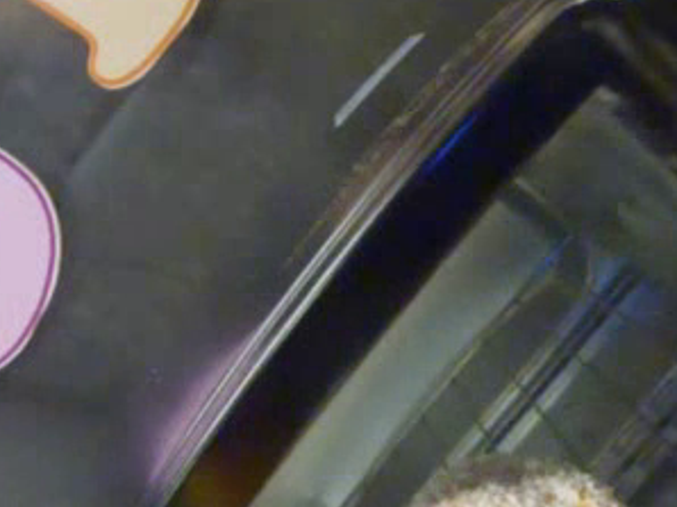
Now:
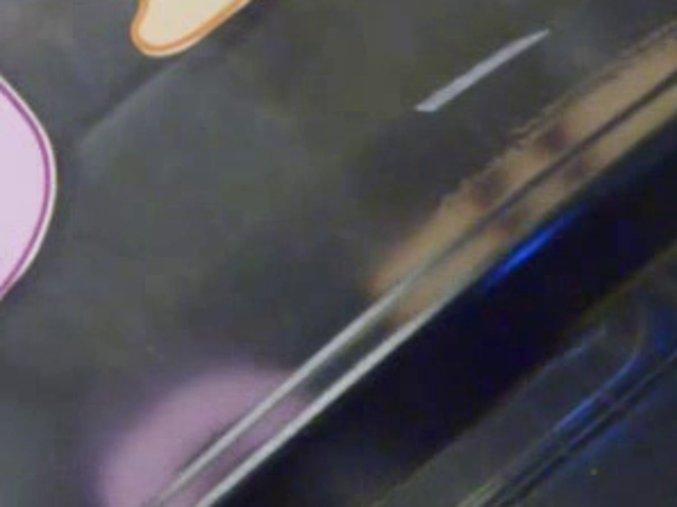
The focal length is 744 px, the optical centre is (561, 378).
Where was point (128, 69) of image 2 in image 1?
[95, 105]
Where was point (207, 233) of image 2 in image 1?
[206, 235]
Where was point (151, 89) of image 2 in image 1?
[122, 117]
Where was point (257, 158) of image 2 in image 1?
[235, 159]
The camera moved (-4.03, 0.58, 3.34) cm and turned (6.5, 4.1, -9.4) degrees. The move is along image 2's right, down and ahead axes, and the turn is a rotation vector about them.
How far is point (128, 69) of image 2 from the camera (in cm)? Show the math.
Match in image 1: (95, 105)
Lens distortion: too large to triangulate
Estimated depth ~ 43.9 cm
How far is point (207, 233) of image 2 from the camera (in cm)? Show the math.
Match in image 1: (206, 235)
Lens distortion: too large to triangulate
Estimated depth ~ 51.6 cm
